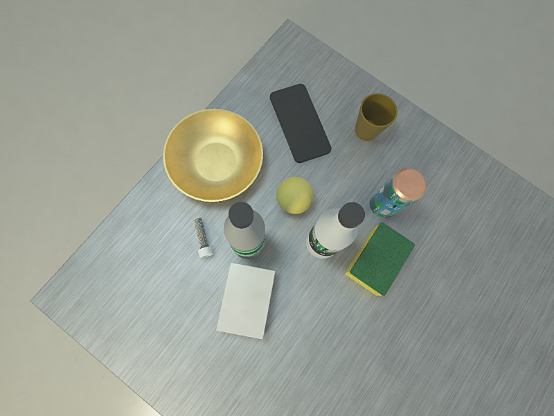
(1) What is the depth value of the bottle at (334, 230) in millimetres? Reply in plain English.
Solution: 498 mm, roughly.
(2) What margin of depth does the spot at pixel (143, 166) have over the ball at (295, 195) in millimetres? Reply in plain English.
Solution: I'd say 726 mm.
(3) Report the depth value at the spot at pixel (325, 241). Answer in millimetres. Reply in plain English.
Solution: About 528 mm from the camera.
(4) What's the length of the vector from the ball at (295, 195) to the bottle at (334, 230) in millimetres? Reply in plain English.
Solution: Roughly 144 mm.
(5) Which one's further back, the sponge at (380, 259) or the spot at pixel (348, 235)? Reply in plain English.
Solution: the sponge at (380, 259)
